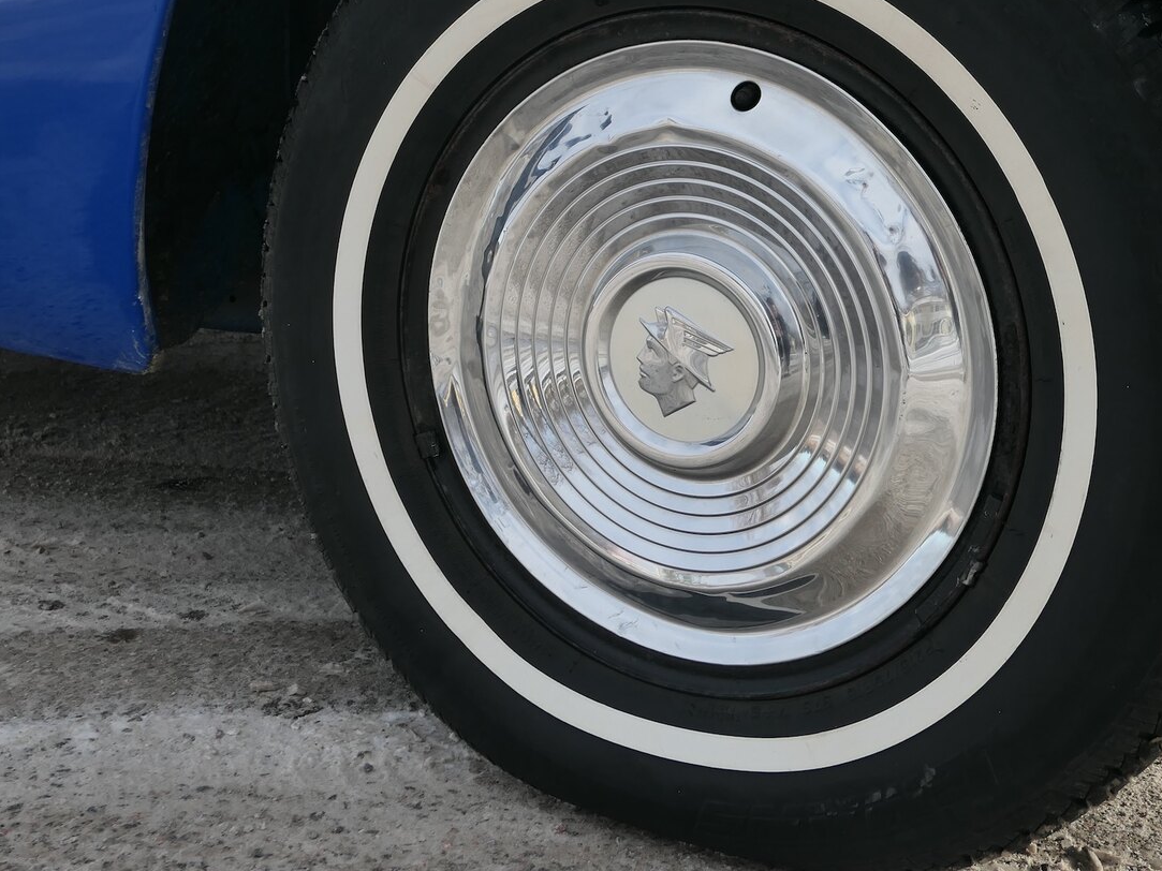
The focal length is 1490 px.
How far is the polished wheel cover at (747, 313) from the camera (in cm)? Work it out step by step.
Edge pixels: (723, 42), (723, 667)
Physical size ≈ 37.4 cm
Size in pixels = 667 − 42 = 625 px
Depth = focal length × physical size ÷ size in pixels = 1490 × 37.4 ÷ 625 = 89.2 cm
